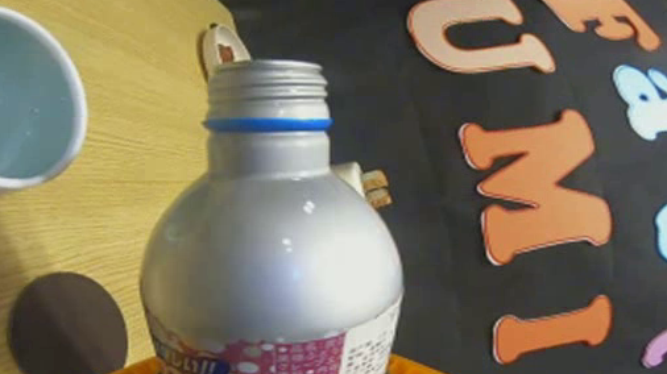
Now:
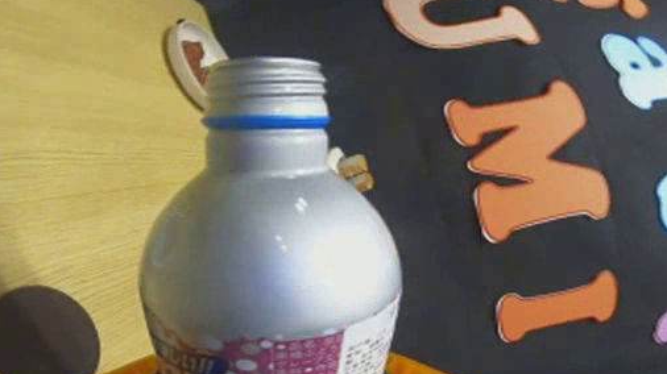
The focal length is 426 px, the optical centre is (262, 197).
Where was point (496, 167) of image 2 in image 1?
[504, 191]
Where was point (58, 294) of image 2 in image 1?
[91, 283]
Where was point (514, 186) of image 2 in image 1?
[521, 210]
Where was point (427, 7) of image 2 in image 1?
[450, 30]
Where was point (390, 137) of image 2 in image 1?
[406, 157]
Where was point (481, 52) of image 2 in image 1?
[499, 77]
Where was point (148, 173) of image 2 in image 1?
[177, 169]
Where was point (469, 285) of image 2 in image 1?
[470, 305]
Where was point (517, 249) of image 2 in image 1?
[518, 272]
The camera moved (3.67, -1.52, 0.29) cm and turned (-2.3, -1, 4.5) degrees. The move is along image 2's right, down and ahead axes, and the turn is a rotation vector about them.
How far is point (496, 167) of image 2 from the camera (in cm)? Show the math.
Match in image 1: (504, 191)
Lens distortion: too large to triangulate
Depth by eye ≈ 70.6 cm
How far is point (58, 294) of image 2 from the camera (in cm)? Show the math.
Match in image 1: (91, 283)
Lens distortion: too large to triangulate
Depth by eye ≈ 26.4 cm
